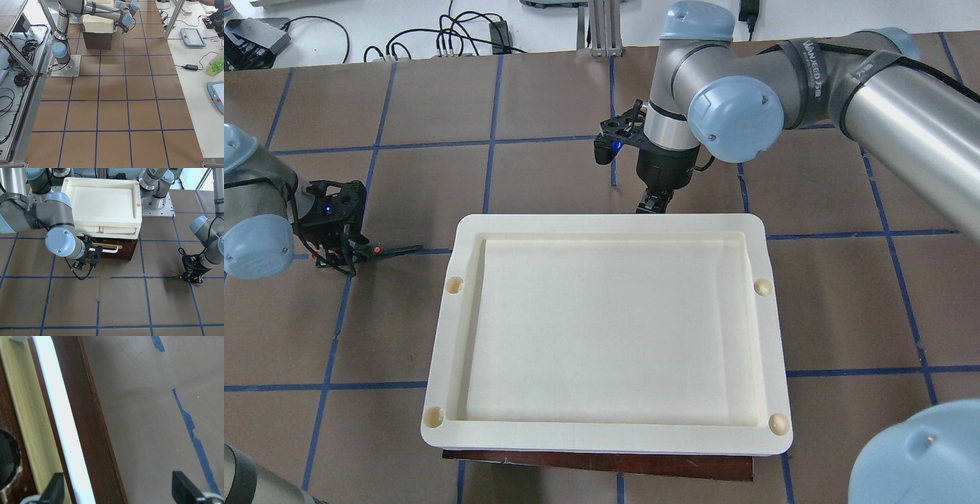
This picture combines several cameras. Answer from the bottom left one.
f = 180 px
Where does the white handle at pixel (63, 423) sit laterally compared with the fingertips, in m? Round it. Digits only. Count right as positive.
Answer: -0.04
